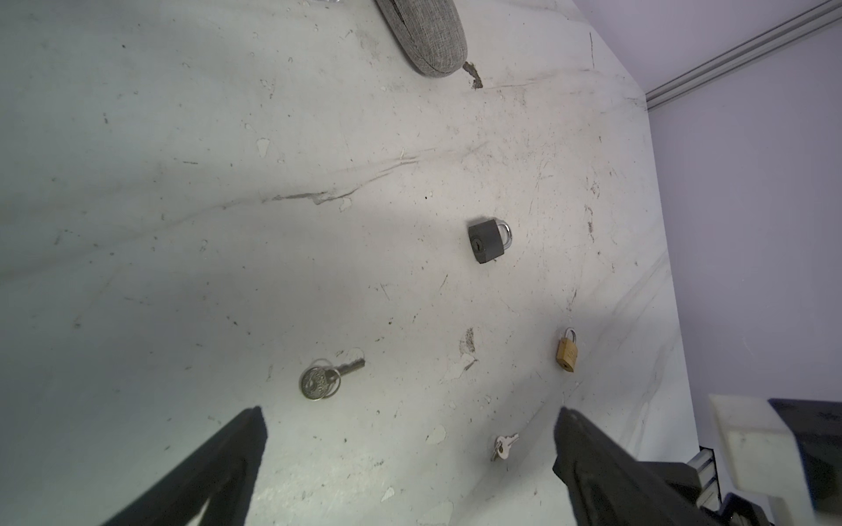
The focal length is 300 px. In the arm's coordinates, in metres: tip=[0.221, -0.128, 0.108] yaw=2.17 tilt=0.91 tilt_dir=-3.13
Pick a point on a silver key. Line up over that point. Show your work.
Silver key: pixel (320, 378)
Going straight down, the gripper lands at: (315, 391)
Offset right in the picture ≈ 0.002 m
Offset up in the picture ≈ 0.006 m
Picture right, in the arm's axes = (cos(yaw), sin(yaw)) = (cos(2.17), sin(2.17)) = (-0.564, 0.826)
Picture up, in the arm's axes = (-sin(yaw), cos(yaw)) = (-0.826, -0.564)
Move = offset right × picture right + offset up × picture up = 0.002 × (-0.564, 0.826) + 0.006 × (-0.826, -0.564) = (-0.006, -0.002) m
Goal = tip + move = (0.221, -0.128) + (-0.006, -0.002) = (0.215, -0.130) m
Distance to move = √((-0.006)² + (-0.002)²) = 0.006 m
Lined up to begin with (within 0.02 m)? 0.006 < 0.02, so yes
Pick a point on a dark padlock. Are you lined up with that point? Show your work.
Dark padlock: pixel (489, 247)
Going straight down, the gripper lands at: (315, 391)
Offset right in the picture ≈ 0.136 m
Offset up in the picture ≈ 0.098 m
Picture right, in the arm's axes = (cos(yaw), sin(yaw)) = (cos(2.17), sin(2.17)) = (-0.564, 0.826)
Picture up, in the arm's axes = (-sin(yaw), cos(yaw)) = (-0.826, -0.564)
Move = offset right × picture right + offset up × picture up = 0.136 × (-0.564, 0.826) + 0.098 × (-0.826, -0.564) = (-0.158, 0.057) m
Goal = tip + move = (0.221, -0.128) + (-0.158, 0.057) = (0.063, -0.071) m
Distance to move = √((-0.158)² + 0.057²) = 0.168 m
Lined up (within 0.02 m)? 0.168 ≥ 0.02, so no
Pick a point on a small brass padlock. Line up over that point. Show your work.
Small brass padlock: pixel (568, 351)
Going straight down, the gripper lands at: (315, 391)
Offset right in the picture ≈ 0.261 m
Offset up in the picture ≈ 0.014 m
Picture right, in the arm's axes = (cos(yaw), sin(yaw)) = (cos(2.17), sin(2.17)) = (-0.564, 0.826)
Picture up, in the arm's axes = (-sin(yaw), cos(yaw)) = (-0.826, -0.564)
Move = offset right × picture right + offset up × picture up = 0.261 × (-0.564, 0.826) + 0.014 × (-0.826, -0.564) = (-0.159, 0.208) m
Goal = tip + move = (0.221, -0.128) + (-0.159, 0.208) = (0.062, 0.080) m
Distance to move = √((-0.159)² + 0.208²) = 0.262 m
Lined up to begin with (within 0.02 m)? 0.262 ≥ 0.02, so no
